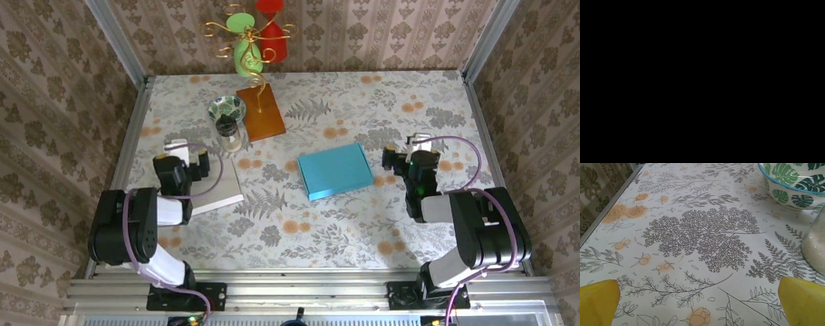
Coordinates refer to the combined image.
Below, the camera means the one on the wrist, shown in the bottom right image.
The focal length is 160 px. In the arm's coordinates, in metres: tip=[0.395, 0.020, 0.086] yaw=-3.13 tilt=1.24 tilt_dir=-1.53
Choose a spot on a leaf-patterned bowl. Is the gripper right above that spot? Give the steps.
Leaf-patterned bowl: at (792, 174)
Going straight down, the gripper lands at: (707, 319)
Offset right in the picture ~ 0.142 m
Offset up in the picture ~ 0.181 m
Picture right, in the arm's axes = (cos(yaw), sin(yaw)) = (cos(-3.13), sin(-3.13)) = (-1.000, -0.012)
Picture up, in the arm's axes = (-sin(yaw), cos(yaw)) = (0.012, -1.000)
Move = offset right * picture right + offset up * picture up = 0.142 * (-1.000, -0.012) + 0.181 * (0.012, -1.000) = (-0.140, -0.183) m
Goal = tip + move = (0.395, 0.020) + (-0.140, -0.183) = (0.255, -0.163) m
Length of the move = sqrt((-0.140)**2 + (-0.183)**2) = 0.230 m
Lined up (within 0.02 m)? 0.230 >= 0.02, so no
